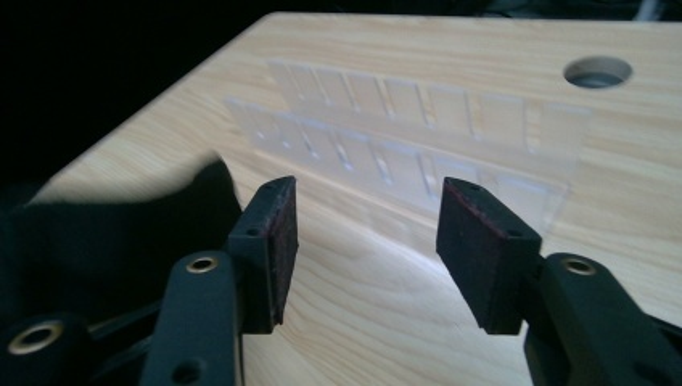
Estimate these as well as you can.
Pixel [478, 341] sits 20 cm from the camera.
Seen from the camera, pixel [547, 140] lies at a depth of 25 cm.
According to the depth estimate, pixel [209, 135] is 43 cm from the camera.
